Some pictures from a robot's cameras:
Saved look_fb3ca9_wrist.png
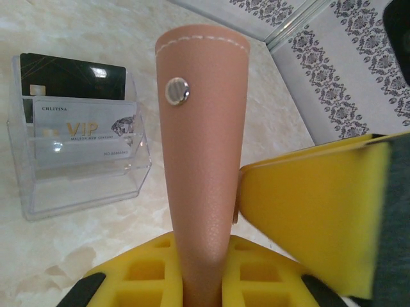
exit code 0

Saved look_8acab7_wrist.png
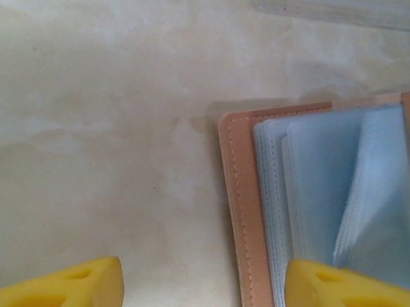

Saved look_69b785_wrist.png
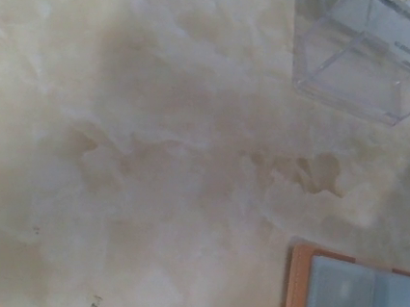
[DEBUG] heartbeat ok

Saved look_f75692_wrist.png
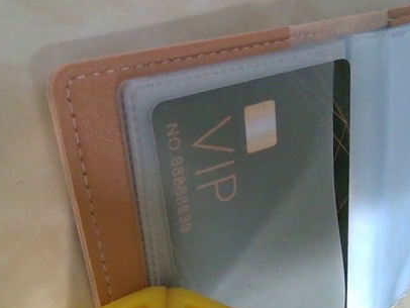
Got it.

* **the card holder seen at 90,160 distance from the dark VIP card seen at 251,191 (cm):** 4.0
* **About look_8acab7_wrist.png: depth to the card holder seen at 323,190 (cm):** 13.7
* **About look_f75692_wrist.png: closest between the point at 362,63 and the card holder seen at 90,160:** card holder seen at 90,160
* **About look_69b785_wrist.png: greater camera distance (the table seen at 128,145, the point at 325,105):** point at 325,105
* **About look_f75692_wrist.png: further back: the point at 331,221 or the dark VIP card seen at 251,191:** point at 331,221
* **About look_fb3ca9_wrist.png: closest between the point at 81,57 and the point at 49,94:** point at 49,94
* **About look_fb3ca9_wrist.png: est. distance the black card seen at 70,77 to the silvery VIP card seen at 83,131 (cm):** 4.8
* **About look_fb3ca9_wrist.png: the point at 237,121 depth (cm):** 6.4
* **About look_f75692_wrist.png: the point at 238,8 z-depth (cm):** 10.3
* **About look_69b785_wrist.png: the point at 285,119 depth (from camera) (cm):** 22.7
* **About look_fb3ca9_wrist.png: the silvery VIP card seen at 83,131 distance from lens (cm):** 22.5
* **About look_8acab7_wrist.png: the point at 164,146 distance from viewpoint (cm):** 12.5
